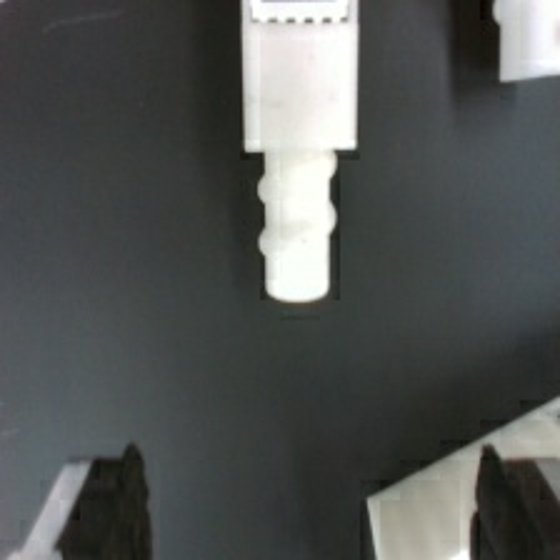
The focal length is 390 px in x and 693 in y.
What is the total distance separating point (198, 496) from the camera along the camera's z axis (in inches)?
5.93

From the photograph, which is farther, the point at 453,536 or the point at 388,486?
the point at 388,486

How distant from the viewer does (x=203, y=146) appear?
136mm

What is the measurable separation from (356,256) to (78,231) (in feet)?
0.320

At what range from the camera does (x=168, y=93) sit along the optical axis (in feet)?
0.438

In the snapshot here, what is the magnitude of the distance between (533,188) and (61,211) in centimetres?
16.6

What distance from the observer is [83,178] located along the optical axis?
0.446 ft

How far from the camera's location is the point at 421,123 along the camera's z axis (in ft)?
0.451

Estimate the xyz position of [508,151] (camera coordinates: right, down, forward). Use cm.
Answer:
(7.9, -2.5, 14.0)

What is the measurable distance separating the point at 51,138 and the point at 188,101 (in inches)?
1.85

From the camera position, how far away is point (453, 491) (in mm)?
142

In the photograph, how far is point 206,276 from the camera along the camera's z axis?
14.1cm

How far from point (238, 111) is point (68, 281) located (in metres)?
0.069

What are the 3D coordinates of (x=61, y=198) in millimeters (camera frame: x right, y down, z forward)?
(-77, -15, 136)

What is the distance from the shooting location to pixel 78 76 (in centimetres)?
13.2

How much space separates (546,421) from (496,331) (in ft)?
0.086

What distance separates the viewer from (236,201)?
13.8 centimetres

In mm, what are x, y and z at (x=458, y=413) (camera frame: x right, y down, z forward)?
(66, 29, 150)

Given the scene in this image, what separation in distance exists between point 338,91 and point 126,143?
7.4cm
